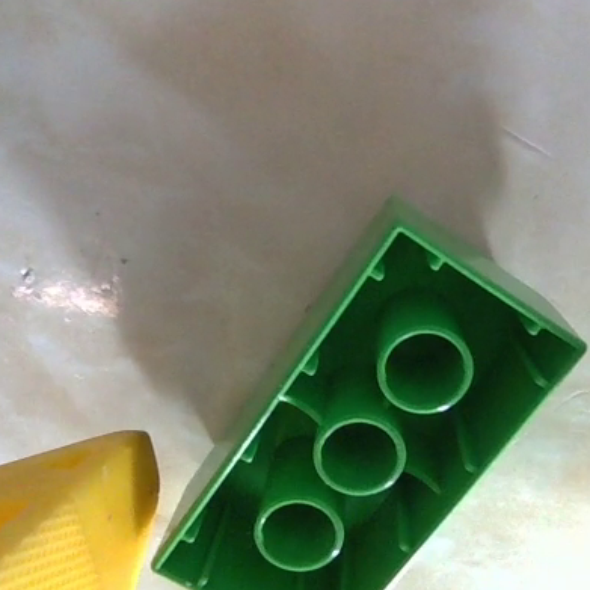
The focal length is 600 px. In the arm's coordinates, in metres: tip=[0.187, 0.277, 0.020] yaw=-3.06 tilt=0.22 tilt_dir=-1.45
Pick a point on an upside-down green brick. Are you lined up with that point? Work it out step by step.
Upside-down green brick: pixel (394, 397)
Spot straight below the gripper: (383, 461)
Gap right in the picture ≈ 0.001 m
Gap up in the picture ≈ 0.016 m
Picture right, in the arm's axes = (cos(yaw), sin(yaw)) = (cos(-3.06), sin(-3.06)) = (-0.997, -0.082)
Picture up, in the arm's axes = (-sin(yaw), cos(yaw)) = (0.082, -0.997)
Move = gap right * picture right + gap up * picture up = 0.001 * (-0.997, -0.082) + 0.016 * (0.082, -0.997) = (0.000, -0.016) m
Goal = tip + move = (0.187, 0.277) + (0.000, -0.016) = (0.187, 0.261) m
Length of the move = sqrt(0.000^2 + (-0.016)^2) = 0.016 m
Lined up (within 0.02 m)? 0.016 < 0.02, so yes
